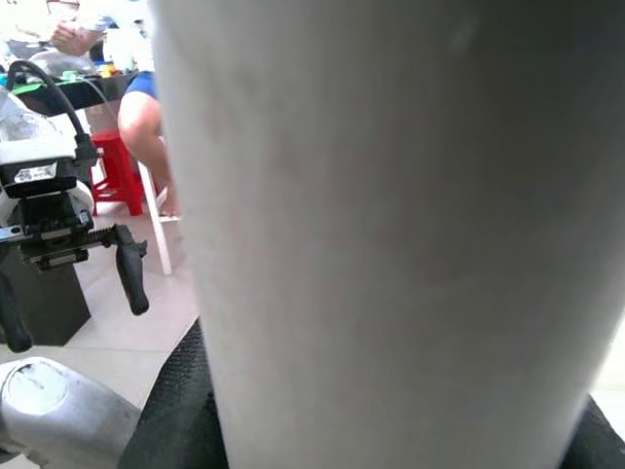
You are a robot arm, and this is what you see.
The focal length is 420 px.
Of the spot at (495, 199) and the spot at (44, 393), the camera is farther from the spot at (44, 393).
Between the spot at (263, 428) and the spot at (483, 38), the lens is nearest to the spot at (483, 38).
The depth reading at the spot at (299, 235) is 0.05 m.
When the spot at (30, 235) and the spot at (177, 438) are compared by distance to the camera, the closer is the spot at (177, 438).
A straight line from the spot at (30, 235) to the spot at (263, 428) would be 0.31 m long.
